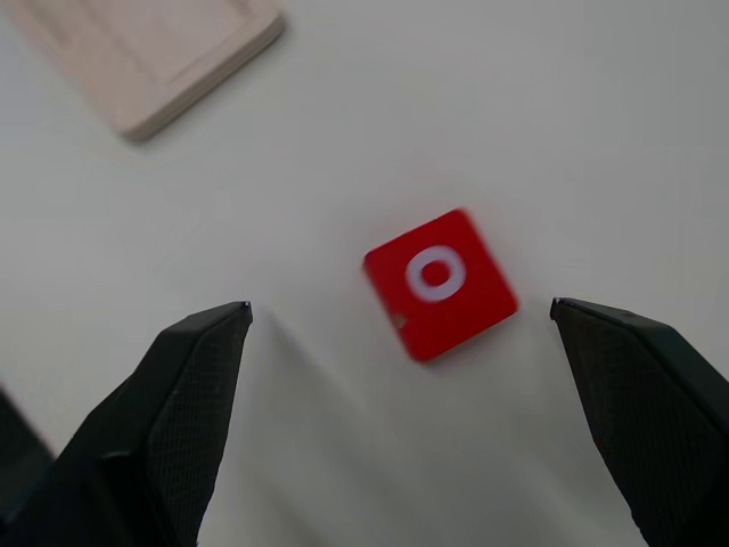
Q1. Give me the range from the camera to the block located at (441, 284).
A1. 11.0 centimetres

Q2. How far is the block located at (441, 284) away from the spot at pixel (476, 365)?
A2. 2.4 centimetres

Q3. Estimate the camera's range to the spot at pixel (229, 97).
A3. 13.1 centimetres

